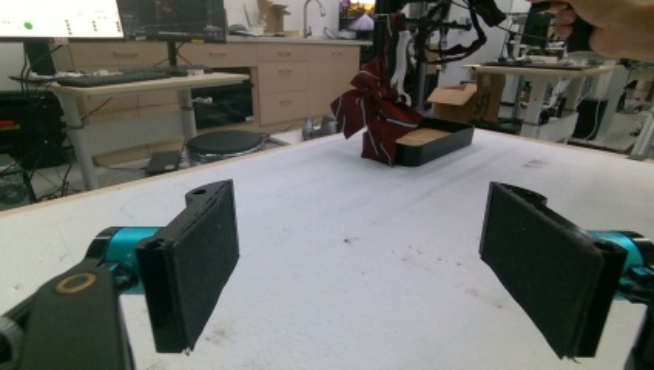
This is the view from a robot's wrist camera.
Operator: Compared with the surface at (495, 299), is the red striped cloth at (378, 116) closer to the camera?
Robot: no
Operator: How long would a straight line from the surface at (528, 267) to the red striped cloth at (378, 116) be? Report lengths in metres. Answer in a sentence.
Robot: Going straight from the surface at (528, 267) to the red striped cloth at (378, 116) covers 0.38 metres.
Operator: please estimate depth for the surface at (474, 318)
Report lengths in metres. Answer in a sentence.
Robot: The range from the camera to the surface at (474, 318) is 0.20 metres.
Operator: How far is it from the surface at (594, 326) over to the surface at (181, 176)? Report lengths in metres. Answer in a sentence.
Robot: Going straight from the surface at (594, 326) to the surface at (181, 176) covers 0.42 metres.
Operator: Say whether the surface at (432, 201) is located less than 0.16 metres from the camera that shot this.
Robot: no
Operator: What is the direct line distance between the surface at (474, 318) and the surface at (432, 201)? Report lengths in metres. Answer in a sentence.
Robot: A straight line from the surface at (474, 318) to the surface at (432, 201) would be 0.17 metres long.
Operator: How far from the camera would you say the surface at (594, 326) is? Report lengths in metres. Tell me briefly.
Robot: The depth of the surface at (594, 326) is 0.07 metres.
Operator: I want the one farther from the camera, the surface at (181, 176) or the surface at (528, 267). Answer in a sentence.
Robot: Depth comparison of the surface at (181, 176) and the surface at (528, 267): the farther is the surface at (181, 176).
